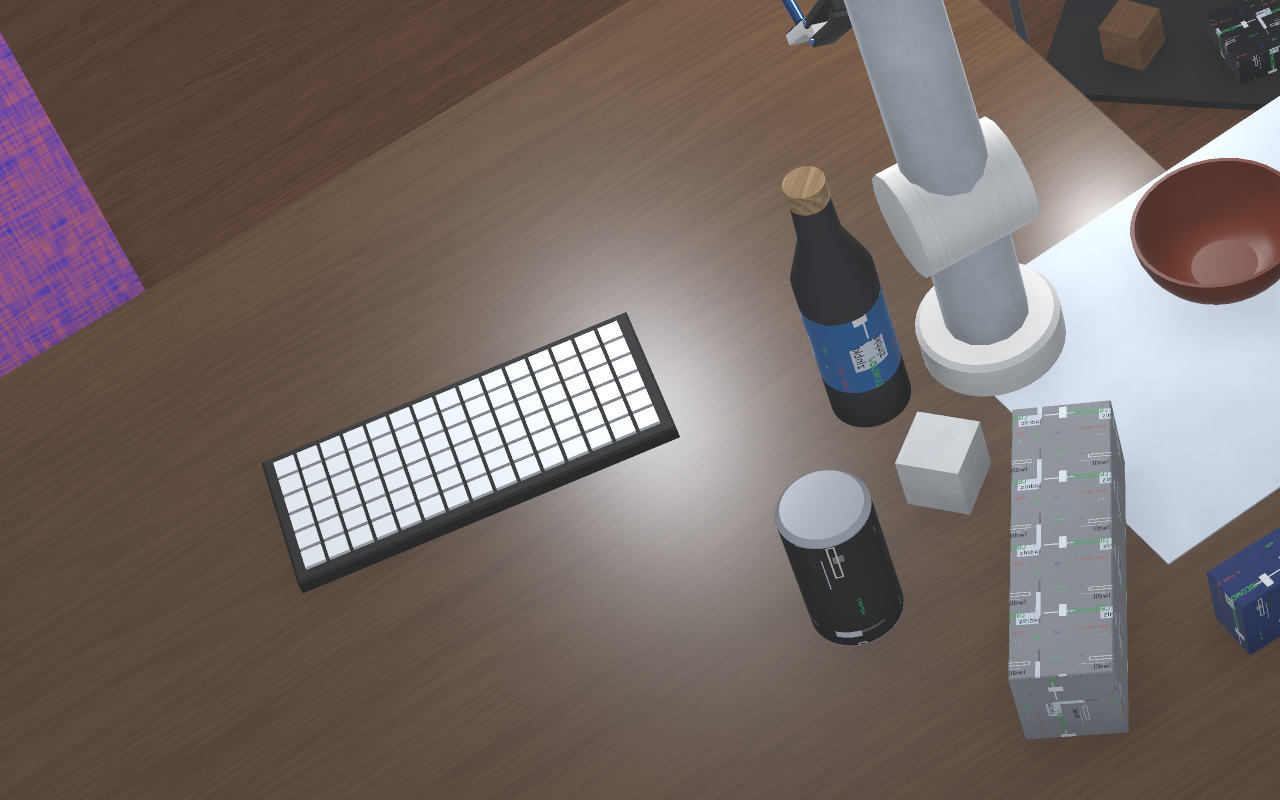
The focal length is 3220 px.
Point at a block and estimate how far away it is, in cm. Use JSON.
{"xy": [943, 462], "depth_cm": 224.1}
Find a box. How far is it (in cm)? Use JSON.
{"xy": [1068, 572], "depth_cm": 212.2}
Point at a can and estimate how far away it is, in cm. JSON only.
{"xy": [839, 557], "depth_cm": 213.9}
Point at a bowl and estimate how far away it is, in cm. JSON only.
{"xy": [1211, 230], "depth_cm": 236.6}
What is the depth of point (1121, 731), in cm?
211.6
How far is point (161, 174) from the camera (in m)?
3.90
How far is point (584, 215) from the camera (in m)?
2.55
